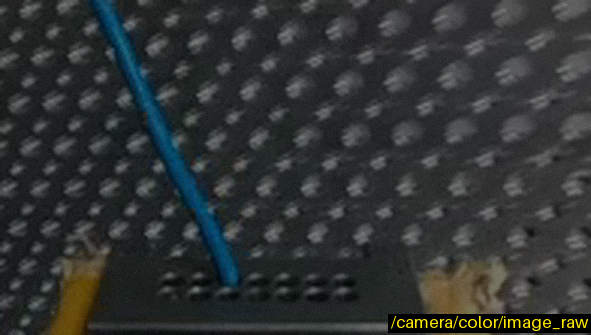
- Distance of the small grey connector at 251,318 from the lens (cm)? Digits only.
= 11.4
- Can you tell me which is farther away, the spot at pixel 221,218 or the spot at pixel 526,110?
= spot at pixel 221,218
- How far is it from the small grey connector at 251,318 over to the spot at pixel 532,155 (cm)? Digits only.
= 23.1
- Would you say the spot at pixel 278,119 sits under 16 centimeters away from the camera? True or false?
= false
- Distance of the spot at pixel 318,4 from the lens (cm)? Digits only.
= 34.0
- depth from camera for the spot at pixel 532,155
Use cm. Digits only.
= 32.5
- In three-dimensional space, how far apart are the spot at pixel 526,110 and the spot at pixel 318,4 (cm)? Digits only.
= 8.5
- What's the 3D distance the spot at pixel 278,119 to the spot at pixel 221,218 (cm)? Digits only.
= 5.5
